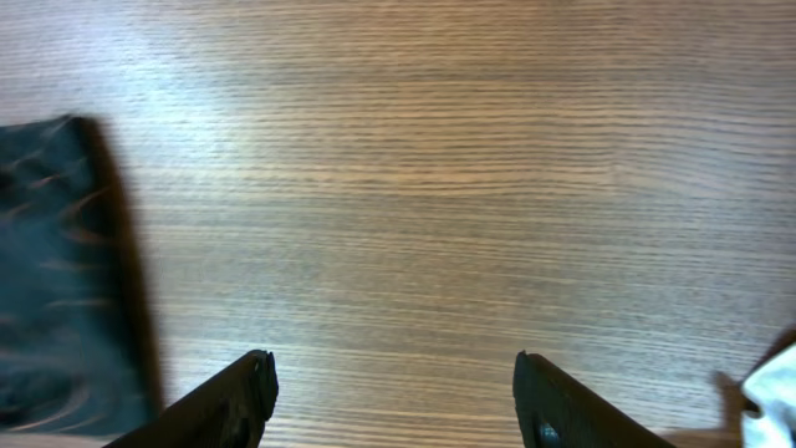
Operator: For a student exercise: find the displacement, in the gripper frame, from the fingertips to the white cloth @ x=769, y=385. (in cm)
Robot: Right: 17.9 cm, down: 7.9 cm, forward: 7.2 cm
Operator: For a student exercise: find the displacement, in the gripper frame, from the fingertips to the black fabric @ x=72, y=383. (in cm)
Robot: Left: 19.2 cm, down: 11.4 cm, forward: 10.3 cm
